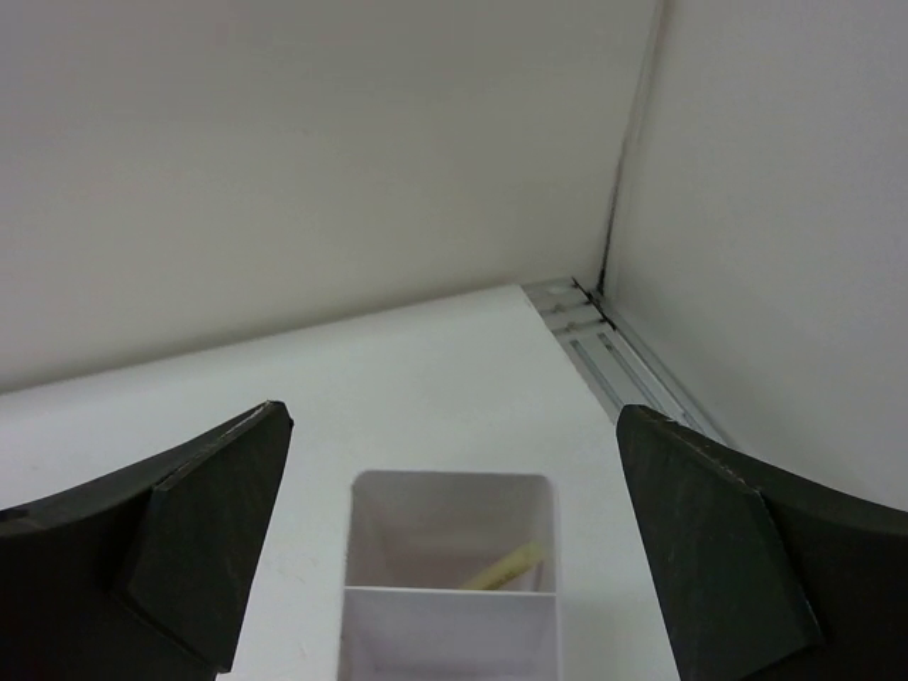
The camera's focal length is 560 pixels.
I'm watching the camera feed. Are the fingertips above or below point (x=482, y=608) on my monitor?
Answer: In the frame, the fingertips are above point (x=482, y=608).
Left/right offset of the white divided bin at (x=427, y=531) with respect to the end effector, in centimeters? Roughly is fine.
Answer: Left by 1 centimeter.
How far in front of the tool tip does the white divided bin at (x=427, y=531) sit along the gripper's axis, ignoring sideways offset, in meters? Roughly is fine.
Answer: 0.03 meters.
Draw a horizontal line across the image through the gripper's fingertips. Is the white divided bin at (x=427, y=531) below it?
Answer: Yes.
